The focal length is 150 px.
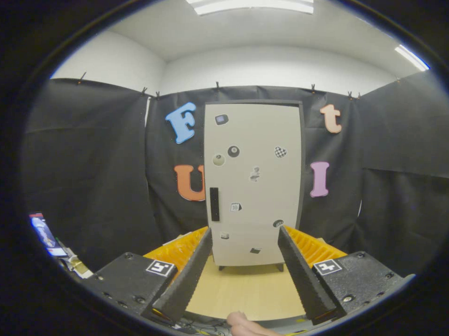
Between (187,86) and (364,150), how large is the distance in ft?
5.698

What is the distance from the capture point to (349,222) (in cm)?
91.8

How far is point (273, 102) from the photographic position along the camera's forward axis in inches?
20.19

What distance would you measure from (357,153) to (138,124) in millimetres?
1873

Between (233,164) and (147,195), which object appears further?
(147,195)

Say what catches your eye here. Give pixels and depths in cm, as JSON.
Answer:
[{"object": "dark vertical handle", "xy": [215, 203], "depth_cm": 55.2}, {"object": "shoe cabinet", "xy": [252, 187], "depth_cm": 53.8}]

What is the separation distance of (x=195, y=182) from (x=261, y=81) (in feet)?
3.758

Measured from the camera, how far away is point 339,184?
0.960 metres

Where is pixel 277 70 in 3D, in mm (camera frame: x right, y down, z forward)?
(458, -1066, 1090)

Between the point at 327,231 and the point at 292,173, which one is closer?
the point at 292,173

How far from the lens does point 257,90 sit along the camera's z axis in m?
1.068

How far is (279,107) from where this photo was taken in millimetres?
501

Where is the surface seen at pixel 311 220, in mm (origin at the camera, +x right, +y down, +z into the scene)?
(692, 484, 1018)

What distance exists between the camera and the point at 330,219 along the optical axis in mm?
975

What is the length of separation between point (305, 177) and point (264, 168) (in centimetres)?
67.7

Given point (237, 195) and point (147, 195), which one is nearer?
point (237, 195)

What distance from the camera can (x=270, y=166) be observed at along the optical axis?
0.526 metres

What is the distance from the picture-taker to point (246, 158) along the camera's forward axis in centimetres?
52.7
